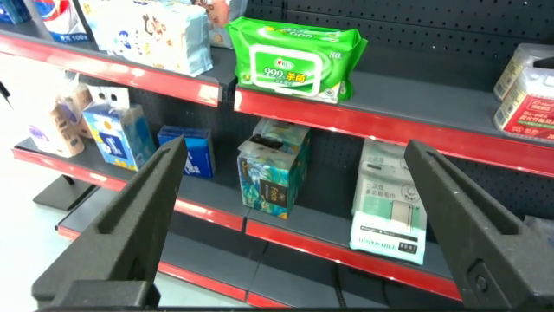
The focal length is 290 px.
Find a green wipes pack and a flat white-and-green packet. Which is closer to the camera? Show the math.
Green wipes pack: pixel (297, 60), depth: about 42.2 cm
Flat white-and-green packet: pixel (391, 208), depth: about 70.4 cm
Depths: 42.2 < 70.4
Closer: green wipes pack
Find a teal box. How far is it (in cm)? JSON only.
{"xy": [276, 165], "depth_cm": 64.4}
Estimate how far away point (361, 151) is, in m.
0.847
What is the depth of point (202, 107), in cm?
90.3
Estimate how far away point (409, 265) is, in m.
0.675
